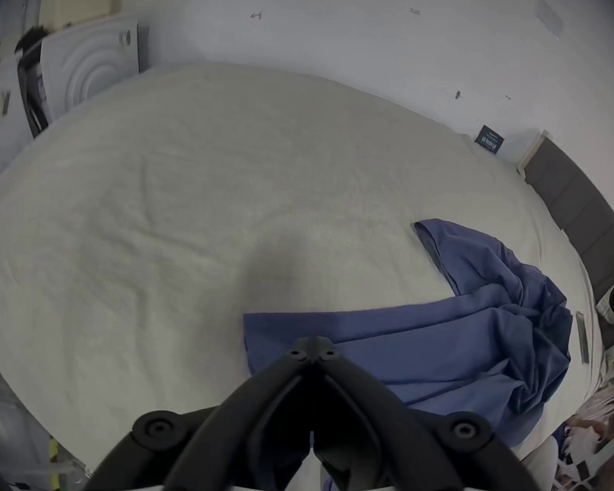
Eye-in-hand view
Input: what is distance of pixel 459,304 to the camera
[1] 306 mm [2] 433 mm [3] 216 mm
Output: 3
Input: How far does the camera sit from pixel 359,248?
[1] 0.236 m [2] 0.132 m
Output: 1
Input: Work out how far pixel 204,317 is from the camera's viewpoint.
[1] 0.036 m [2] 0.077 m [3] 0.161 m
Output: 3
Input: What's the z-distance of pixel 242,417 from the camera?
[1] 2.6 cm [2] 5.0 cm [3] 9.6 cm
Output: 2
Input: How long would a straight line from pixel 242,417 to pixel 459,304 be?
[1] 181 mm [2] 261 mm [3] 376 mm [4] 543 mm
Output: 2
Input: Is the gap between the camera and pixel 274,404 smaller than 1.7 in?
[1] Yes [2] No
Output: 2
